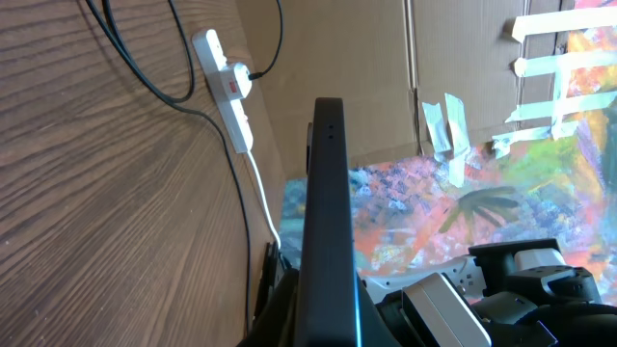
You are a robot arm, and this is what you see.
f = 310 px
**The point at [235, 250] to the phone at pixel [328, 212], how far?**
Around 0.424 metres.

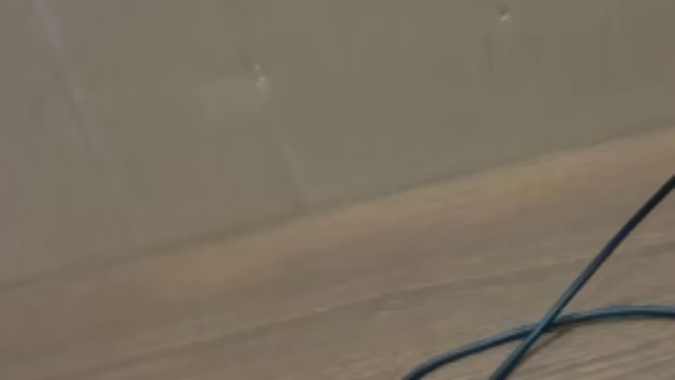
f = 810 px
**The point at [579, 371] to the point at [341, 53], how far?**
Around 0.323 metres.

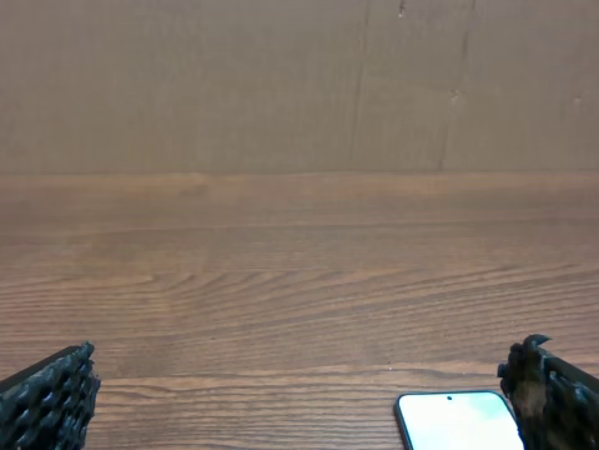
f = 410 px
**The point at [295, 256] to the point at [151, 346], how far?**
Around 0.171 metres.

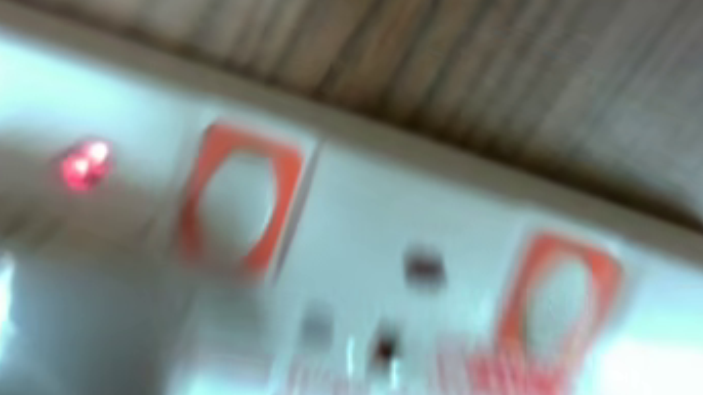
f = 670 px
**The socket at pixel [287, 305] to the red light at pixel [85, 162], how far?**
Around 0.038 metres.

